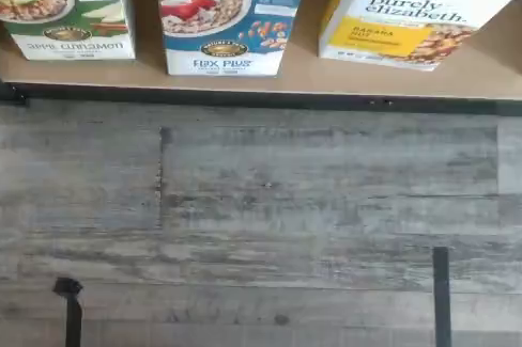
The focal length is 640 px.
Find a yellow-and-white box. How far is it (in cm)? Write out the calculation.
Location: (407, 19)
Edges: (323, 20), (488, 20)
Apparent size = 488 - 323 = 165 px
True size ≈ 16.7 cm
Depth = focal length × true size / apparent size = 640 × 16.7 / 165 = 64.8 cm
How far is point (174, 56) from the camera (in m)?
0.69
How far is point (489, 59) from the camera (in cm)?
74.6
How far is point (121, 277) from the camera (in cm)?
81.7
